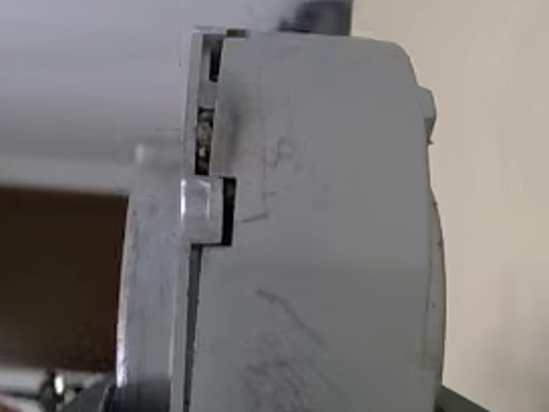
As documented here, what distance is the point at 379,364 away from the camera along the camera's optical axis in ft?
0.272

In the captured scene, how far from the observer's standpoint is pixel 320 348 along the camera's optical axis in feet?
0.271

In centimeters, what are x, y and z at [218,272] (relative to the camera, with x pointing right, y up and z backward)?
(-0.6, -0.7, -8.2)

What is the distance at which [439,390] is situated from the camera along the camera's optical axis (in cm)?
9.3

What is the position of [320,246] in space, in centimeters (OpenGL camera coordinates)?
(0.5, -0.4, -8.4)

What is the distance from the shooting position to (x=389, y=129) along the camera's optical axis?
0.094 metres

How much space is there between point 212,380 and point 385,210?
0.085 feet

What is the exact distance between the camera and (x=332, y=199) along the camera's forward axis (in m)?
0.087

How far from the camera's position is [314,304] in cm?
8.3

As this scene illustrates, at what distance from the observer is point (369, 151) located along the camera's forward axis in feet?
0.300

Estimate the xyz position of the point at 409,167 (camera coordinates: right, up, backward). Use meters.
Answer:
(0.015, 0.004, -0.091)

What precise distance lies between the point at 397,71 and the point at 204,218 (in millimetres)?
33

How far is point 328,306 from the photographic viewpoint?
0.083 meters

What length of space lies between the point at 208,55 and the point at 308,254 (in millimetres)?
29

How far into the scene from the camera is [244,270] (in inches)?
3.24
